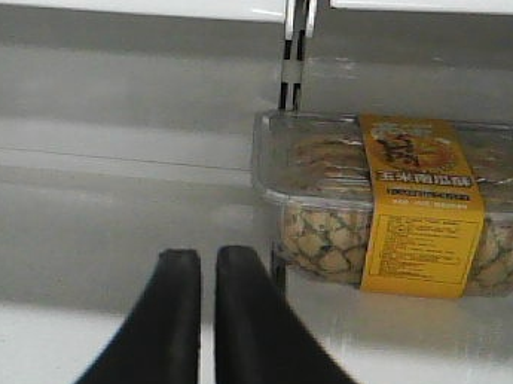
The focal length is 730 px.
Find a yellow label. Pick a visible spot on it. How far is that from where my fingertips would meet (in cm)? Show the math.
Where the fingertips would meet: at (202, 303), depth ≈ 12.0 cm
Yellow label: at (428, 201), depth ≈ 49.7 cm
Ahead = object depth - fingertip depth = 49.7 - 12.0 = 37.7 cm
Right of the fingertips ≈ 15.3 cm
Down from the fingertips ≈ 2.5 cm
Straight-line distance = √(ahead² + right² + down²) = √(37.7² + 15.3² + 2.5²) = 40.8 cm
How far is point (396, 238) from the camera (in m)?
0.510
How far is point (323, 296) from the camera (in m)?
0.544
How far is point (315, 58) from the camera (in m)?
0.633
